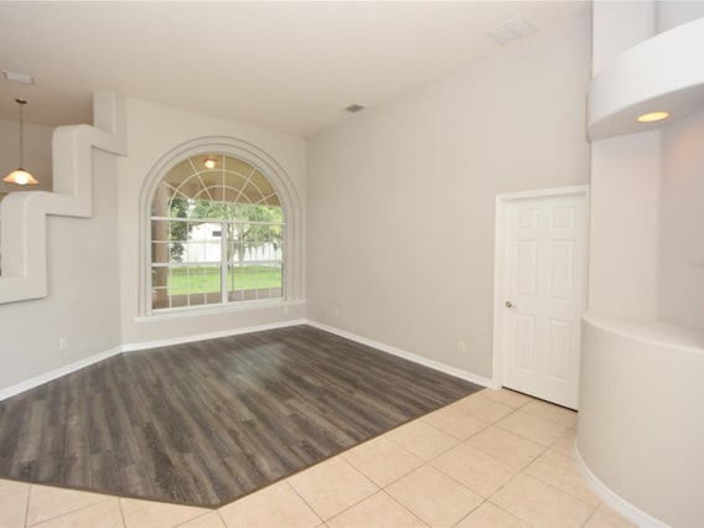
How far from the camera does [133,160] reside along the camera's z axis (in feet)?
15.6

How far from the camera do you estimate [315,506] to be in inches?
79.6

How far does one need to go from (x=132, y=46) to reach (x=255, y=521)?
4222 mm

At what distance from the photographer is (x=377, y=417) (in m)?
3.12

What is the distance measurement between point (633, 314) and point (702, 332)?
423mm

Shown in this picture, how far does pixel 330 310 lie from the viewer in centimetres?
607

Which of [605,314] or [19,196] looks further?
[19,196]

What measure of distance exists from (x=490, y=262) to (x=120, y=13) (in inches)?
163

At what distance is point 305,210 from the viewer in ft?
21.5

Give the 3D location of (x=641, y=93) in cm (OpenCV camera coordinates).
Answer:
(164, -97, 207)

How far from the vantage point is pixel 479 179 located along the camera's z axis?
12.7ft

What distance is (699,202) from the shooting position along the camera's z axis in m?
2.30

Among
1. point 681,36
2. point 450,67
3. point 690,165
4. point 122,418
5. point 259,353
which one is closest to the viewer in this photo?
point 681,36

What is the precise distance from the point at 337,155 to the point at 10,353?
4.84m

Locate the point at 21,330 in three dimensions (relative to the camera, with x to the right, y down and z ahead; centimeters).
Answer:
(-344, 69, 349)

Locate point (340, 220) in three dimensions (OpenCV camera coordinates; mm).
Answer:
(-211, -731, 5825)

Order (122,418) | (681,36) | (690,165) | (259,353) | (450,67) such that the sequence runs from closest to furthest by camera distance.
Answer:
(681,36) → (690,165) → (122,418) → (450,67) → (259,353)

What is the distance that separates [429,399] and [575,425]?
1.21 m

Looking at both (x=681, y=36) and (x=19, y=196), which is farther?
(x=19, y=196)

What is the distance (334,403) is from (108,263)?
357 centimetres

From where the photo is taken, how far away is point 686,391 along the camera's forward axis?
1850mm

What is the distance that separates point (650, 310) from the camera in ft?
8.43

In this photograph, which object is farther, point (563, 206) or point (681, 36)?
point (563, 206)
